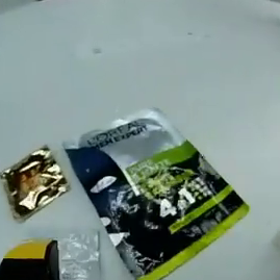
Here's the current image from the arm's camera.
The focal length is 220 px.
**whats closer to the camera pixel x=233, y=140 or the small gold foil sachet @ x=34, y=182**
The small gold foil sachet @ x=34, y=182 is nearer.

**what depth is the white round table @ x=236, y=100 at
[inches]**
The camera is 11.1 inches from the white round table @ x=236, y=100.

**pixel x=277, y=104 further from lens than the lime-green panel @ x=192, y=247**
Yep.

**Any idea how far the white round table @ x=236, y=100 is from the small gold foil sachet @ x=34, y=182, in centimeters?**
That's roughly 26.9 centimeters.

